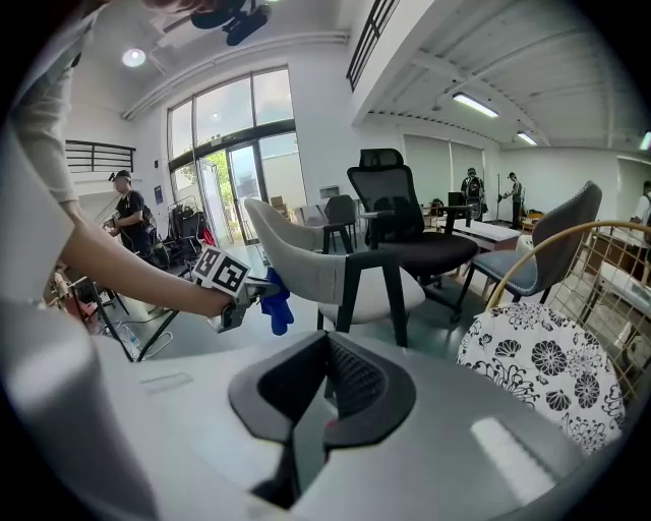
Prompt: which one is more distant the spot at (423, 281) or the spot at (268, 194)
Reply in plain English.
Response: the spot at (268, 194)

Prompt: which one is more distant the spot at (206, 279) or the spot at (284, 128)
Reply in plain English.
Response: the spot at (284, 128)

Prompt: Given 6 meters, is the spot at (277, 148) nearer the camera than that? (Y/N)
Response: Y

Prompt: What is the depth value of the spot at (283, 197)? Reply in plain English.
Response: About 3.29 meters.

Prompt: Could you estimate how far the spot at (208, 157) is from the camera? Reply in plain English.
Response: About 2.79 meters from the camera.

